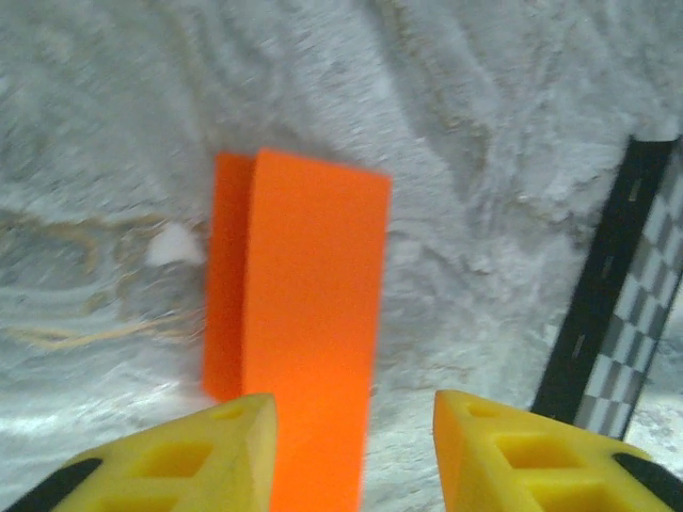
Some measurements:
the surface at (82, 379) z distance from camera (meters): 0.15
the surface at (147, 250) distance from lens (meters): 0.16
3D distance between the surface at (386, 470) and the surface at (476, 299) (meters): 0.14
Euclidean distance the surface at (147, 250) to the surface at (167, 40) (meters): 0.08
sensor-to-surface at (483, 150) distance (meters): 0.27
the surface at (231, 181) distance from viewpoint (meters): 0.17
